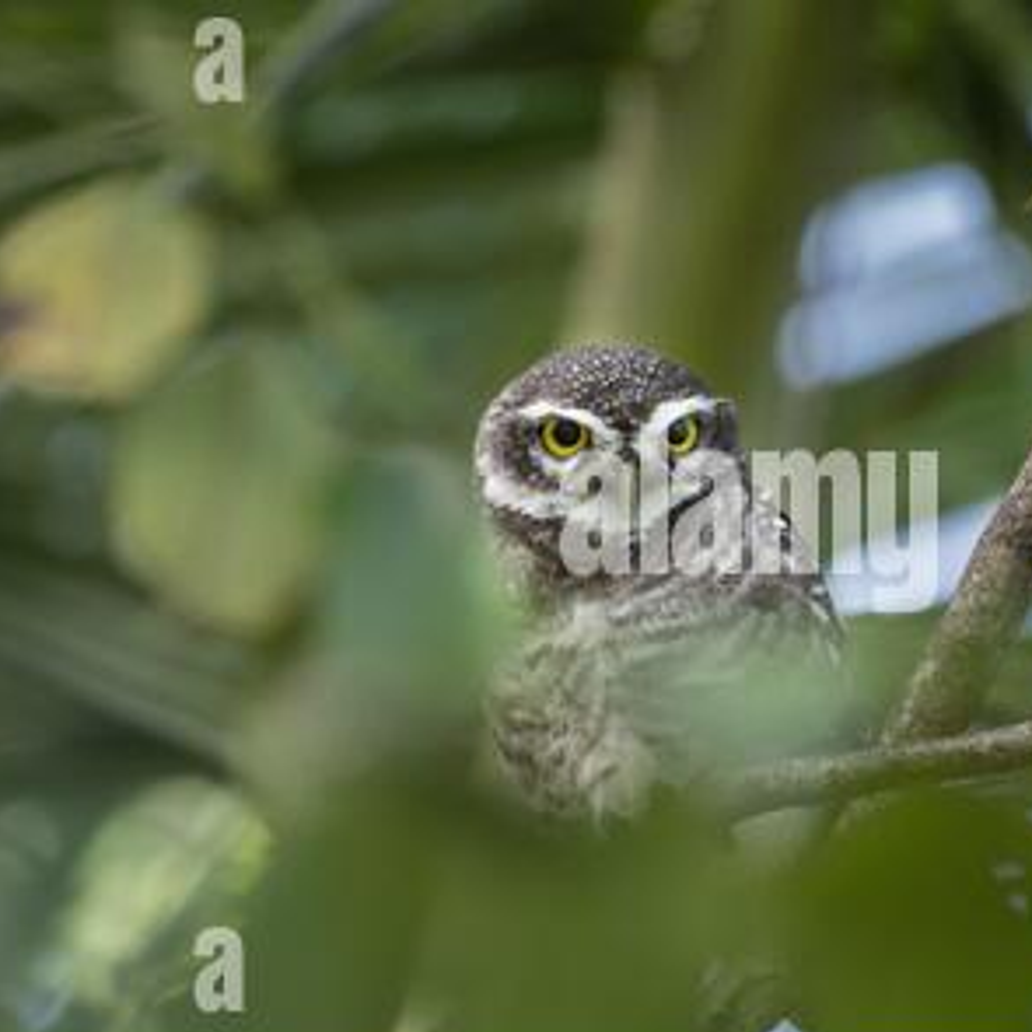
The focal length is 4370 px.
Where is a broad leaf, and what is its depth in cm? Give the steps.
Pixel: (225, 488)
Edges: (211, 620), (243, 344)
Span in the image = √((243 − 211)² + (620 − 344)²) = 278 px
Real span ≈ 9.0 cm
Distance from the camera = focal length × real span ÷ span in the image = 4370 × 9.0 ÷ 278 = 141.5 cm
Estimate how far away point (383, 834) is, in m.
0.930
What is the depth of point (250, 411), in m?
1.418
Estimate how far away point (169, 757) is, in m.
2.061
